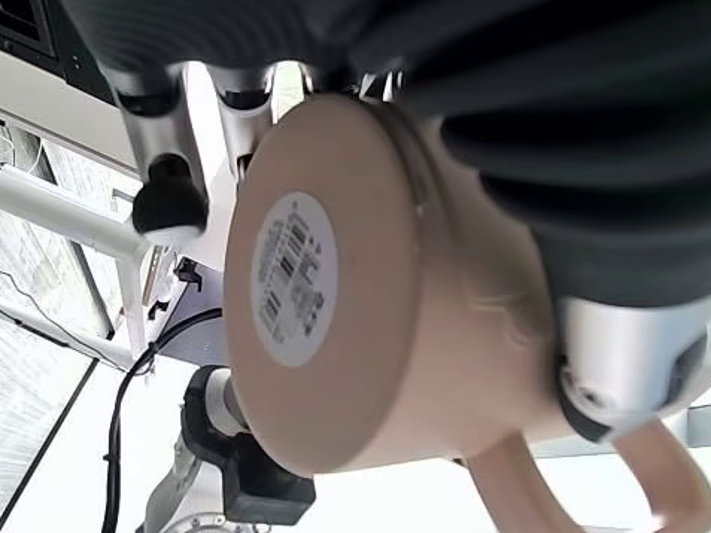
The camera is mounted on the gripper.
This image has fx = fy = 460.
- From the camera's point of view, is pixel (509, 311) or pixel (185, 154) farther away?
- Pixel (185, 154) lies farther out.
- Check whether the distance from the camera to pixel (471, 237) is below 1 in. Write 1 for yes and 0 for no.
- 0
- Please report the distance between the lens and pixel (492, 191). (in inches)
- The camera is 2.7 in from pixel (492, 191).
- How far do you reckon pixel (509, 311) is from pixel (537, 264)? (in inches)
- Straight line: 0.3 in.
